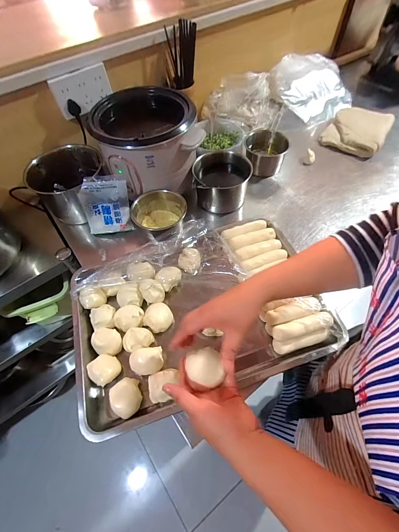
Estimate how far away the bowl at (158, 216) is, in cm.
62.6
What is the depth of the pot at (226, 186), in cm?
68.6
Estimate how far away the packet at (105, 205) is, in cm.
62.3
